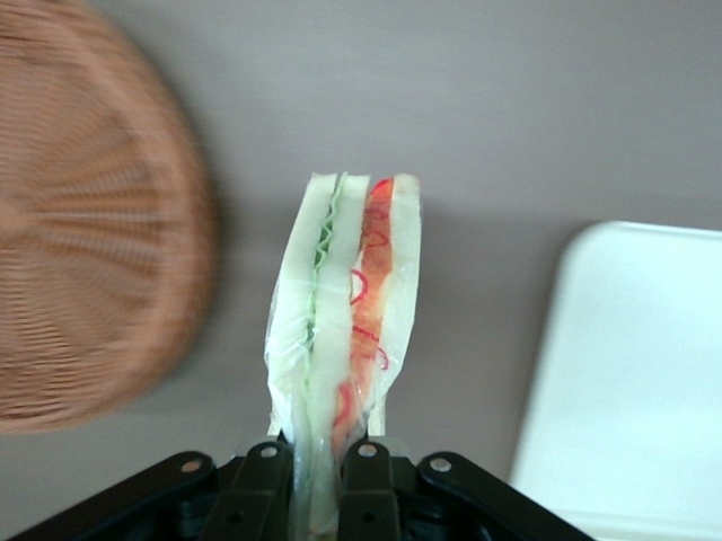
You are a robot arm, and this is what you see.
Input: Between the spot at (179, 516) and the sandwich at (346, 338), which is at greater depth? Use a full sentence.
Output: When the spot at (179, 516) and the sandwich at (346, 338) are compared by camera distance, the farther is the sandwich at (346, 338).
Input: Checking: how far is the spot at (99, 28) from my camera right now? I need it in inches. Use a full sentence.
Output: The z-distance from the camera to the spot at (99, 28) is 8.8 inches.
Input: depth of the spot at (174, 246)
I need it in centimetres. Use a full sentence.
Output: The distance between the lens and the spot at (174, 246) is 25.3 centimetres.
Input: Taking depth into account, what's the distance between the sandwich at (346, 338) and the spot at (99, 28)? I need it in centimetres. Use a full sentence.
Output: The segment joining the sandwich at (346, 338) and the spot at (99, 28) has a length of 21.7 centimetres.
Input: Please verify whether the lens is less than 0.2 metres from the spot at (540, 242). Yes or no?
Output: no
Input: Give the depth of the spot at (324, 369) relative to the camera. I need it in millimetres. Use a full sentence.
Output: The spot at (324, 369) lies at roughly 129 millimetres from the camera.
